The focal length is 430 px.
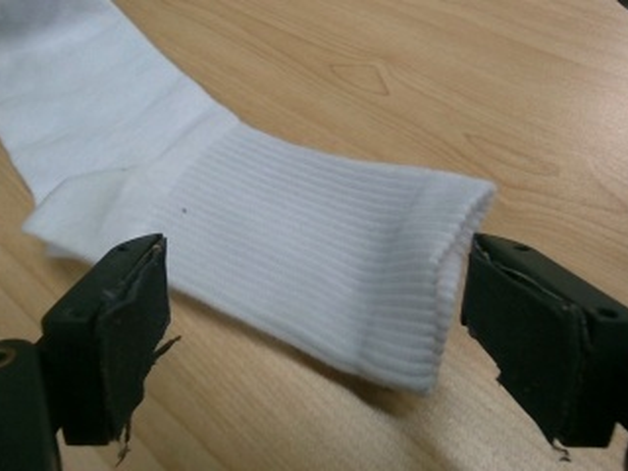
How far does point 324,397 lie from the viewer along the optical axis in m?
0.131

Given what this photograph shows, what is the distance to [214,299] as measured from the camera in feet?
0.436

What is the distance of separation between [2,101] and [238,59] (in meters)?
0.111

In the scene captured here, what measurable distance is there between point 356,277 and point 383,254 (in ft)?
0.037

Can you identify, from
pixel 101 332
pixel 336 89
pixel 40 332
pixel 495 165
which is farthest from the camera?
pixel 336 89

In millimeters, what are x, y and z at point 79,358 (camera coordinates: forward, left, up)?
(62, 36, -19)

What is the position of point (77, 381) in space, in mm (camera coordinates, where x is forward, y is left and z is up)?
(63, 37, -23)

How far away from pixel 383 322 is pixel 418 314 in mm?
11

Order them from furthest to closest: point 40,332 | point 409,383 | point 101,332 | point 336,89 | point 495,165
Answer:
point 336,89 > point 495,165 > point 40,332 > point 409,383 > point 101,332

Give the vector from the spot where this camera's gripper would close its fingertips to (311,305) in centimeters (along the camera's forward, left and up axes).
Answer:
(1.8, 0.1, -1.3)

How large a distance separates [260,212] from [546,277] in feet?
0.303

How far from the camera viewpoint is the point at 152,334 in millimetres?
82

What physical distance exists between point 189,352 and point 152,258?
64 millimetres

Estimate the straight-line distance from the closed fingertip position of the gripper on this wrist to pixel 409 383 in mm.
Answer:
39

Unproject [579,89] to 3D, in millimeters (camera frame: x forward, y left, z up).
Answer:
(190, -112, 62)

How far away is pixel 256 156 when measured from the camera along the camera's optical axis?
15.8cm

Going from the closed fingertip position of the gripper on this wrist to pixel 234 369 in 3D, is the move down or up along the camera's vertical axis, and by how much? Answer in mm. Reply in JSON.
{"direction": "down", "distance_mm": 35}

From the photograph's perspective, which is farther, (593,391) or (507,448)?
(507,448)

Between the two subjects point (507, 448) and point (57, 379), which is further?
point (507, 448)

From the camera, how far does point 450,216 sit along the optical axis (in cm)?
12.6

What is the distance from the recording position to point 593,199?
0.163 m

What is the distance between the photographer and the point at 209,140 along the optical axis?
0.533ft

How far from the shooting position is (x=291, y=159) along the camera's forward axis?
0.158 m

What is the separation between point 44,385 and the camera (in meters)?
0.057

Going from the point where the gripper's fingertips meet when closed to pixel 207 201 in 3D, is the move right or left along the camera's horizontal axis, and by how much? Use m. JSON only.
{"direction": "left", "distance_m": 0.038}

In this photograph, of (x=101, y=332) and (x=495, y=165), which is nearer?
(x=101, y=332)

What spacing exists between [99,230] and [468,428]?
0.423 feet
